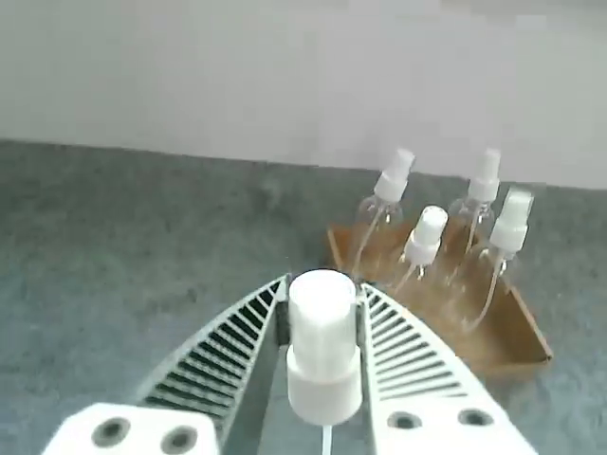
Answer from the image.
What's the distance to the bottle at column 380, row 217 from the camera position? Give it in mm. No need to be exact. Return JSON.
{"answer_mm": 357}

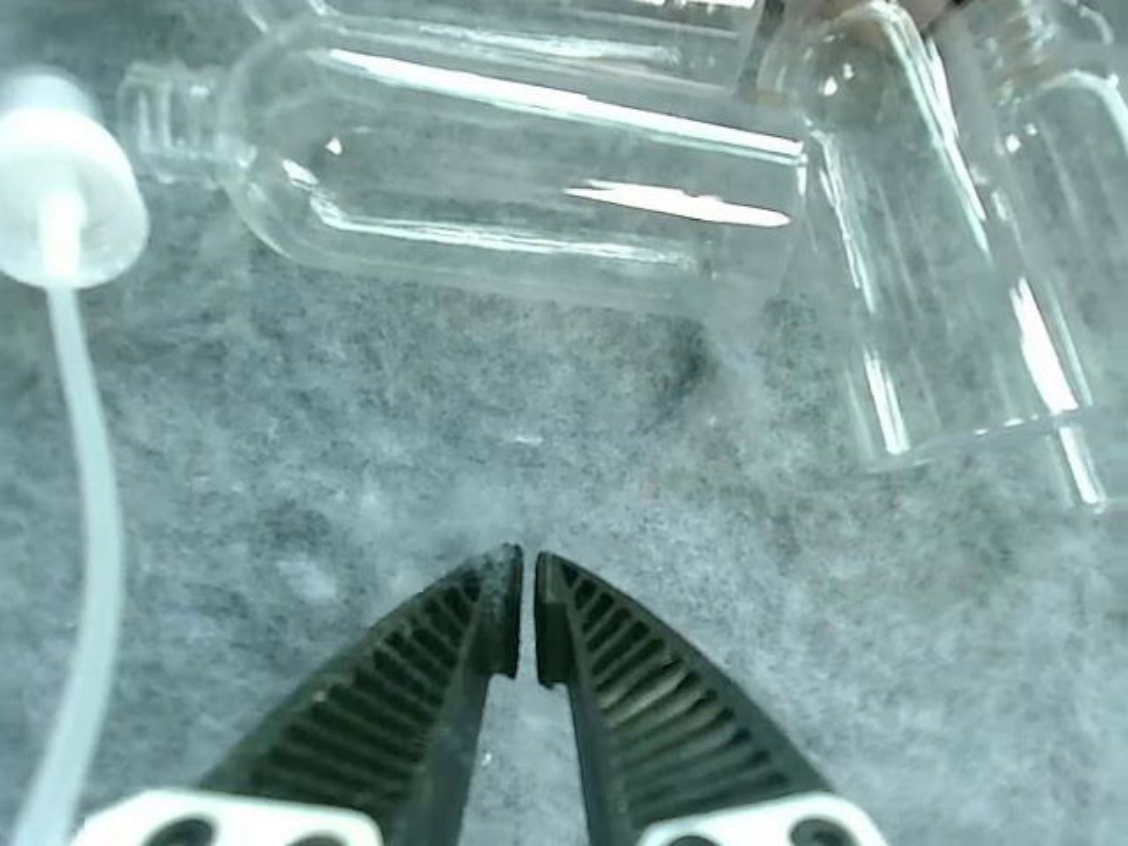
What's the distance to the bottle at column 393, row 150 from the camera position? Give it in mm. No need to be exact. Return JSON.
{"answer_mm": 160}

